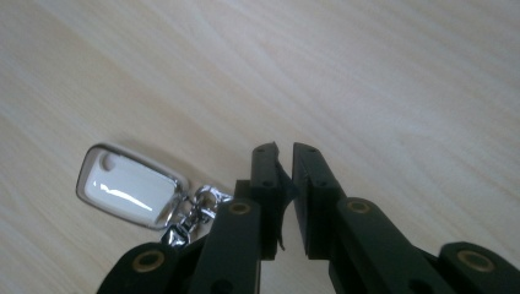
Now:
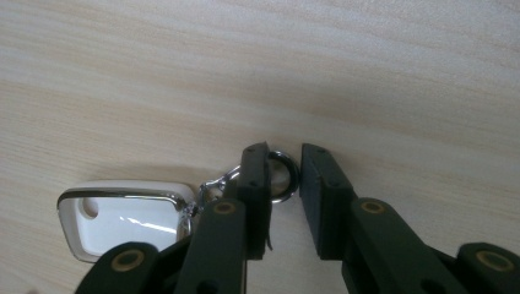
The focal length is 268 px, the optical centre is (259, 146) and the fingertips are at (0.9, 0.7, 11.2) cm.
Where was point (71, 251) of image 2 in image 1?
[76, 190]
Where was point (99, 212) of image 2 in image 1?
[114, 168]
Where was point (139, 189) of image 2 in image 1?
[154, 165]
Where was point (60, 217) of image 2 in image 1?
[84, 162]
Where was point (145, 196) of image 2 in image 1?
[156, 172]
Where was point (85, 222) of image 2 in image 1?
[98, 171]
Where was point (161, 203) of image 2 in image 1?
[161, 182]
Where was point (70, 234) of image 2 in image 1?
[82, 176]
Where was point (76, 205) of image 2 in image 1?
[99, 156]
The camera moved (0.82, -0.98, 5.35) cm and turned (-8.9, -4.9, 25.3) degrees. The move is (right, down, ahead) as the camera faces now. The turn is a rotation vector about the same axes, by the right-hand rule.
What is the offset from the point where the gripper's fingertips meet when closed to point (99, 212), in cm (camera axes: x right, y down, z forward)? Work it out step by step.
In image 1: (114, 168)
Lens distortion: small
Corrected for the turn = (114, 168) rotated by (8.9, 4.9, -25.3) degrees = (157, 179)
Parallax in x = 157 − 99 = 58 px
Pixels from centre = 157 − 259 = -102 px
Depth = (focal length × move right − pixels from centre × move ahead) ÷ parallax = (268 × 0.82 − (-102) × 5.35) ÷ 58 = (219.76 − (-545.7)) ÷ 58 = 765.46 ÷ 58 = 13.2 cm
Right of the camera = (x − centre x) × depth ÷ focal length = (99 − 259) × 13.2 ÷ 268 = -7.9 cm
Down from the camera = (y − centre y) × depth ÷ focal length = (212 − 146) × 13.2 ÷ 268 = 3.3 cm
Offset = (right, down, depth) − fingertips = (-7.9, 3.3, 13.2) − (0.9, 0.7, 11.2) = (-8.8, 2.6, 2.0) cm
Between the fingers? no
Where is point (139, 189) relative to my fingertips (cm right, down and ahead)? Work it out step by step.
In image 1: (154, 165)
Lens distortion: small
Corrected for the turn = (154, 165) rotated by (8.9, 4.9, -25.3) degrees = (188, 161)
Parallax in x = 188 − 139 = 49 px
Pixels from centre = 188 − 259 = -71 px
Depth = (focal length × move right − pixels from centre × move ahead) ÷ parallax = (268 × 0.82 − (-71) × 5.35) ÷ 49 = (219.76 − (-379.85)) ÷ 49 = 599.61 ÷ 49 = 12.2 cm
Right of the camera = (x − centre x) × depth ÷ focal length = (139 − 259) × 12.2 ÷ 268 = -5.5 cm
Down from the camera = (y − centre y) × depth ÷ focal length = (189 − 146) × 12.2 ÷ 268 = 2.0 cm
Offset = (right, down, depth) − fingertips = (-5.5, 2.0, 12.2) − (0.9, 0.7, 11.2) = (-6.4, 1.3, 1.0) cm
Between the fingers? no
